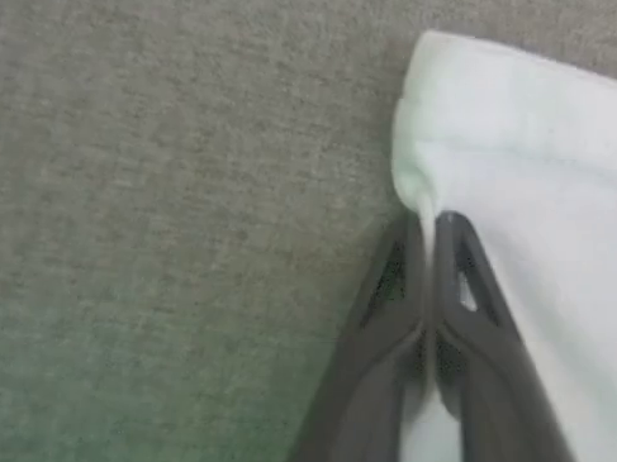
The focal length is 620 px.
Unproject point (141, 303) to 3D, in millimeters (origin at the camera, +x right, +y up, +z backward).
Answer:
(-24, -10, -97)

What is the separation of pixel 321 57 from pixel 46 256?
5.2 centimetres

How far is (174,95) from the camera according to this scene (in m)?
0.10

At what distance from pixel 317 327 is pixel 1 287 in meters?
0.04

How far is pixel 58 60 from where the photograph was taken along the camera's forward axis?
10.1cm

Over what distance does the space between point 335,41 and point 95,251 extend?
0.165ft

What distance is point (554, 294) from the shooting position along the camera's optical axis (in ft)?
0.35

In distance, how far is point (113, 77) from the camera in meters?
0.10

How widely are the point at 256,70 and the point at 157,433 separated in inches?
2.25

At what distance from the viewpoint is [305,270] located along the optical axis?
99 mm

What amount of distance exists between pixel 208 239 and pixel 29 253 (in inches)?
0.97

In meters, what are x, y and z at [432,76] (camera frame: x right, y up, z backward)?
(0.021, 0.027, -0.104)

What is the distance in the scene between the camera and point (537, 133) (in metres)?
0.11

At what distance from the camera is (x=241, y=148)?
0.10m

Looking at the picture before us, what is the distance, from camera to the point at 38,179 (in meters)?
0.10

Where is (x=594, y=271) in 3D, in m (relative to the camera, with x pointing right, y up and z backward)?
(0.053, -0.008, -0.109)

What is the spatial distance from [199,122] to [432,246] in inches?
1.65

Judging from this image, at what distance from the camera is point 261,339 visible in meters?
0.10
